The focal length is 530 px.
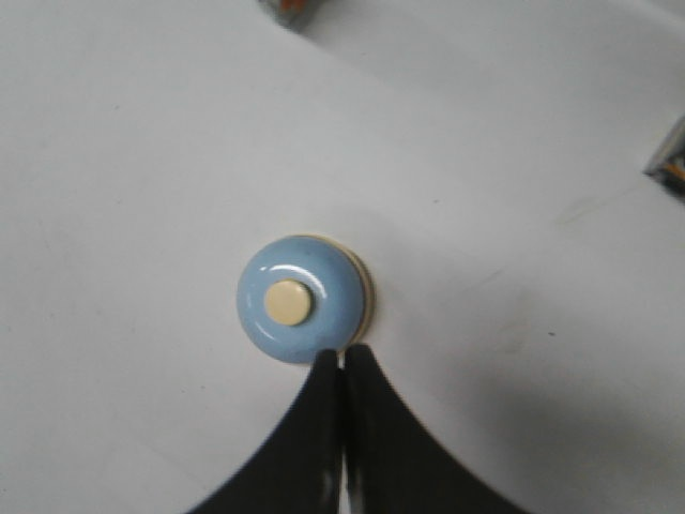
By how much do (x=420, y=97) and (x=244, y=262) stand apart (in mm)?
121

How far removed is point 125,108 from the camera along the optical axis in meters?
0.287

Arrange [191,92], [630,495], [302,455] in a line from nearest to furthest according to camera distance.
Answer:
[302,455] → [630,495] → [191,92]

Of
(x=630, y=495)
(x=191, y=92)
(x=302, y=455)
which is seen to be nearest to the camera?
(x=302, y=455)

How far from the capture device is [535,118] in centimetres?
25.4

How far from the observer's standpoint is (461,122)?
25.9 cm

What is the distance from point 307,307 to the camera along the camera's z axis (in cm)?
22.2

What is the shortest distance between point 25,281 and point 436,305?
0.707 feet

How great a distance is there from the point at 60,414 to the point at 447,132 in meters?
0.243

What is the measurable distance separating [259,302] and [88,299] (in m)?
0.107

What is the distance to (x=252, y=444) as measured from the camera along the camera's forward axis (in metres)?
0.260

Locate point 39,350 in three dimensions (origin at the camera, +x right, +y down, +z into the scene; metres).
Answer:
(-0.157, 0.055, 0.278)

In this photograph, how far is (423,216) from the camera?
0.258 metres

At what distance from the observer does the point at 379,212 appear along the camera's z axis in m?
0.261

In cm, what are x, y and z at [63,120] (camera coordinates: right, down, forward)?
(-15.0, -6.8, 29.1)

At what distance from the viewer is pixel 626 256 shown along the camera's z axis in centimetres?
24.4

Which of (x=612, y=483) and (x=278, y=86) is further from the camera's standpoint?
(x=278, y=86)

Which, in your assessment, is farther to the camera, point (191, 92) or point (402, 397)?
point (191, 92)

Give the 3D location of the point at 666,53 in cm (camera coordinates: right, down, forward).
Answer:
(15.3, -8.9, 24.8)

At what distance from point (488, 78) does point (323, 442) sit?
22.6cm

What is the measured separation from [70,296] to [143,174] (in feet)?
0.245

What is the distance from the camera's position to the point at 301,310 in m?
0.222

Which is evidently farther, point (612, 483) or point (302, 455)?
point (612, 483)
